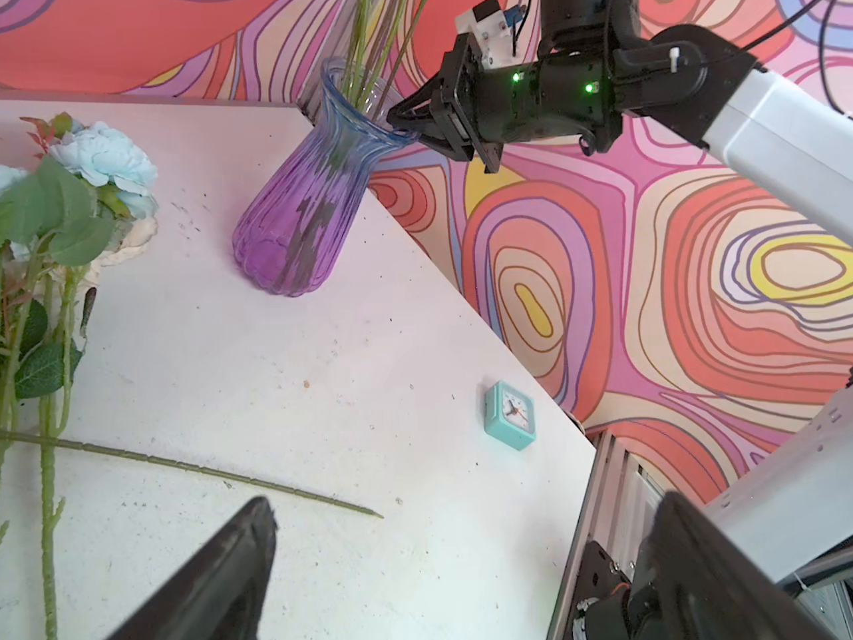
**If this photo were flipped vertically, would the pale blue bloom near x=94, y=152 appear on the left or right side of the gripper?**
Left

**Using column numbers that increase to the right, is the column of the pale blue bloom the smaller number compared with the purple vase?**
Yes

**Should someone behind the camera, looking the same way, grab the purple vase with their left or right hand to avoid reaching across their body?**
Left

